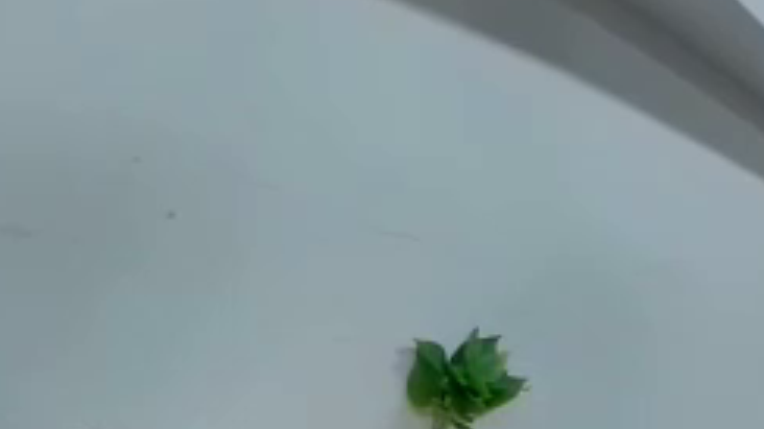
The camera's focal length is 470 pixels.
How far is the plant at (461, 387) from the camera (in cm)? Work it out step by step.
True span ≈ 14.6 cm
Endpoints: (412, 401), (509, 374)
Span in the image = √((509 - 412)² + (401 - 374)²) = 101 px
Depth = focal length × true span / span in the image = 470 × 14.6 / 101 = 67.9 cm
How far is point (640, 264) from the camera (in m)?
0.794
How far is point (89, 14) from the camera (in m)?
0.416
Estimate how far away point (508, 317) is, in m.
0.692
